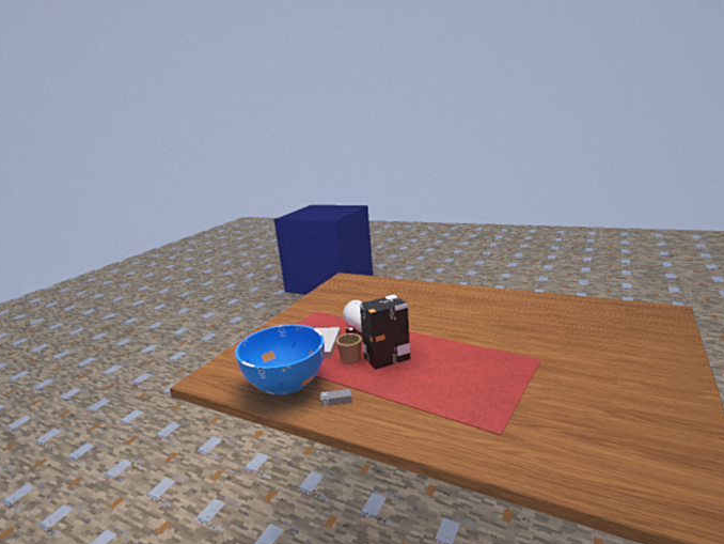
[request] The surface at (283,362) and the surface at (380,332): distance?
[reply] about 23.9 centimetres
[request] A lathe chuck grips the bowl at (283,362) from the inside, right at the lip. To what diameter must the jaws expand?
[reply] about 17.9 centimetres
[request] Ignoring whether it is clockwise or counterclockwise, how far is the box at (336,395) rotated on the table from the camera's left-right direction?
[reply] about 7 deg
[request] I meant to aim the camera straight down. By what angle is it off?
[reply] about 71 deg
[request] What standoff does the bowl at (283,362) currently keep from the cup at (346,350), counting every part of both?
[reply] about 5.0 centimetres
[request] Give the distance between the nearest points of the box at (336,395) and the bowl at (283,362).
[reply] about 3.3 centimetres
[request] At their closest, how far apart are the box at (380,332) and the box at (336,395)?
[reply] about 10.5 centimetres
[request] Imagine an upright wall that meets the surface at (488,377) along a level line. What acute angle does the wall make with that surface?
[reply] about 90 deg
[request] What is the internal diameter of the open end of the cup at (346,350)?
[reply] about 5.1 centimetres
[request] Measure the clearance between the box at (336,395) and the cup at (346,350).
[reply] about 11.9 centimetres
